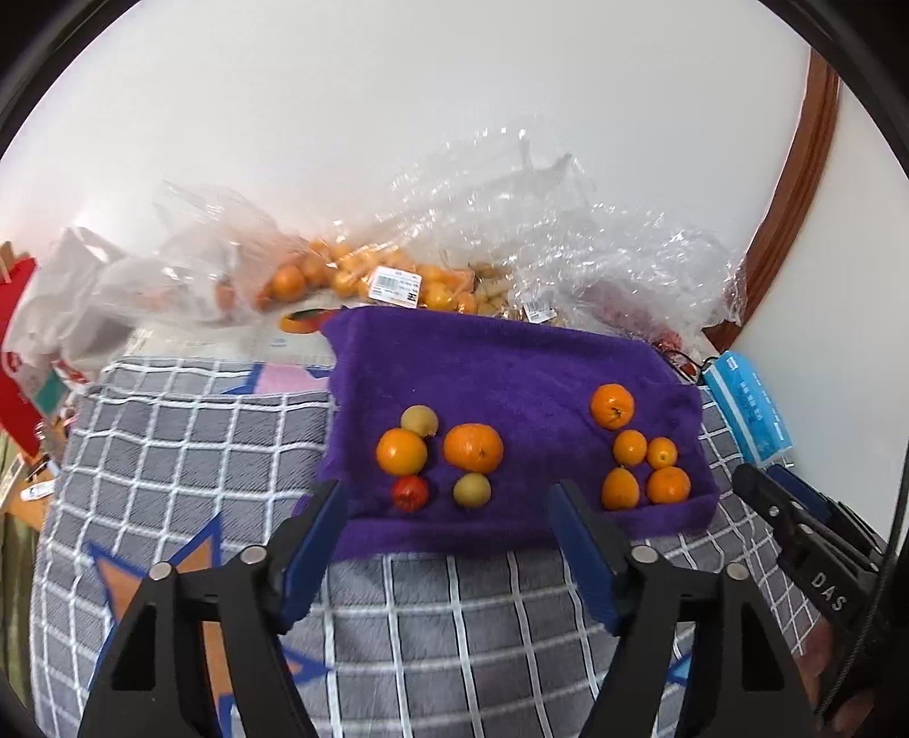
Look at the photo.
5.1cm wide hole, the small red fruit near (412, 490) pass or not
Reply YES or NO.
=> YES
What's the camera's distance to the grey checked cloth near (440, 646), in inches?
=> Somewhere near 6.8in.
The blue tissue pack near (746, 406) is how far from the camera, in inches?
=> Close to 12.6in.
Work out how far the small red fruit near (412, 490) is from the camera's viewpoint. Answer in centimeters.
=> Its depth is about 21.6cm.
